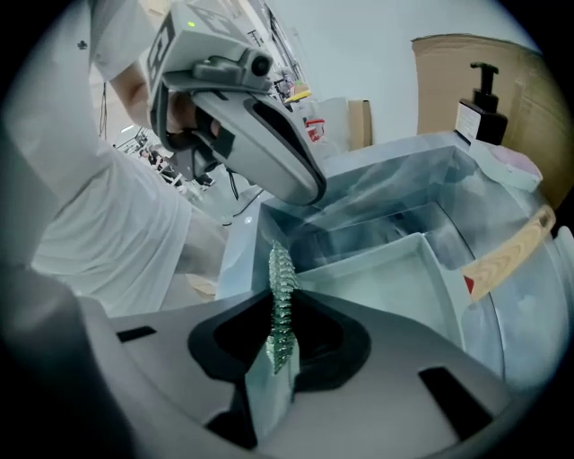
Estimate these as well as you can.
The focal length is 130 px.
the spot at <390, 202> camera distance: 0.210 m.
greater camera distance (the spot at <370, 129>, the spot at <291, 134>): The spot at <370, 129>.
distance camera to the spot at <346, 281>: 0.185 m.
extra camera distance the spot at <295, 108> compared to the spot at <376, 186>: 0.625 m.
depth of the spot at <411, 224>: 0.207 m.
